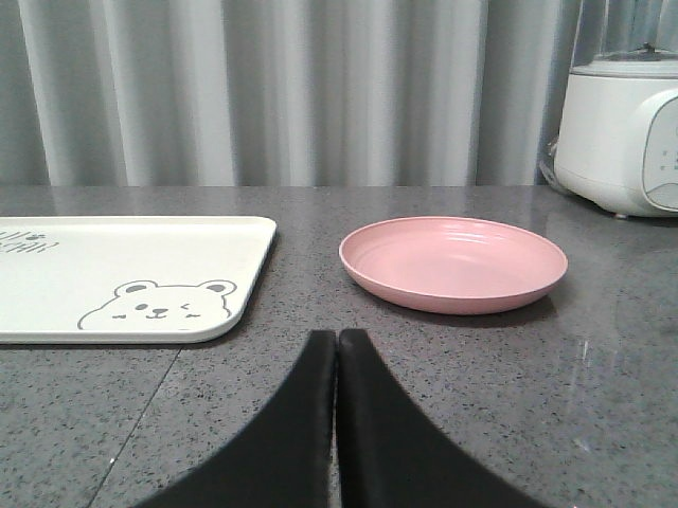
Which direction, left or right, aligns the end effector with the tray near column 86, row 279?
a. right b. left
b. left
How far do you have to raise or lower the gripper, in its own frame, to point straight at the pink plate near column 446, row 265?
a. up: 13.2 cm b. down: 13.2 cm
b. down: 13.2 cm
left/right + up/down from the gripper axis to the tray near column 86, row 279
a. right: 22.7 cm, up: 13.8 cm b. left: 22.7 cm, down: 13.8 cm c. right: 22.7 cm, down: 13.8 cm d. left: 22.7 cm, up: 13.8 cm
b. left: 22.7 cm, down: 13.8 cm
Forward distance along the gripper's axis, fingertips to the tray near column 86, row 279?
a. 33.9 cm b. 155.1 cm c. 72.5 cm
a. 33.9 cm
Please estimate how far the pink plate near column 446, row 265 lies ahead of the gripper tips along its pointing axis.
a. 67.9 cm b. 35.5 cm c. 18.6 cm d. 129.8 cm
b. 35.5 cm
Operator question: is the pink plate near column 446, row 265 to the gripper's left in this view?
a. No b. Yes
a. No
